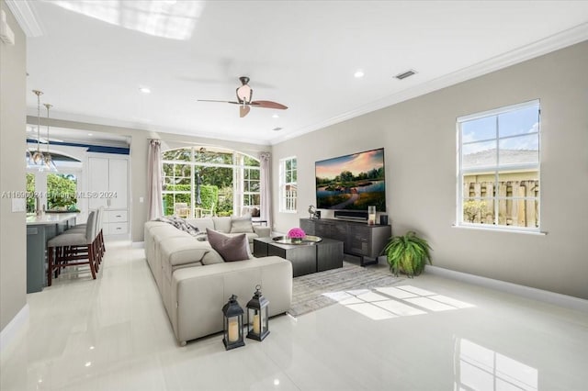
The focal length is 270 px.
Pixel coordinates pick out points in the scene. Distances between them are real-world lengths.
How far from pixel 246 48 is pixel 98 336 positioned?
315 cm

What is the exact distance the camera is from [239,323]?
2100 mm

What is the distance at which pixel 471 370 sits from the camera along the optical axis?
1.81 metres

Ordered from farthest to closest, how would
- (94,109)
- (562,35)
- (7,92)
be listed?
(94,109), (562,35), (7,92)

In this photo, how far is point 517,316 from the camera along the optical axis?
262 centimetres

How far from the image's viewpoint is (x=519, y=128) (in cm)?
328

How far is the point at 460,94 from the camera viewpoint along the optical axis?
374cm

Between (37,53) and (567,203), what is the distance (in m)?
6.11

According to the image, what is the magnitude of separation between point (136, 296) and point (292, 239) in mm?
2215

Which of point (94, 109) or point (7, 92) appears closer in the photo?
point (7, 92)

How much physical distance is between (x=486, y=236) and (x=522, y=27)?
7.68 feet

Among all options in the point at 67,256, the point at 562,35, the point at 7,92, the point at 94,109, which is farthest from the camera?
the point at 94,109

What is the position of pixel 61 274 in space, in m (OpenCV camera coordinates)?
(-3.46, 1.18, 4.03)

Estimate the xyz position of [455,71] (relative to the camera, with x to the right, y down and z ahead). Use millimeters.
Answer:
(2163, -1670, 3637)

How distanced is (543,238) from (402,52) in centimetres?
262

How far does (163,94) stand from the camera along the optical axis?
4426mm

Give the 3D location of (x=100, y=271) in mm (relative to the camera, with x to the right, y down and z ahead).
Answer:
(-3012, 1180, 4223)

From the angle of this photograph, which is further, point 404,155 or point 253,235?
point 253,235

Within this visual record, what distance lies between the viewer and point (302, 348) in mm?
2066

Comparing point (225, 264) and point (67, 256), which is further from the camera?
point (67, 256)

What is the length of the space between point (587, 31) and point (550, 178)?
4.79 ft

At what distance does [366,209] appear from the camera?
4941 millimetres

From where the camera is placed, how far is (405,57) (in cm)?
329
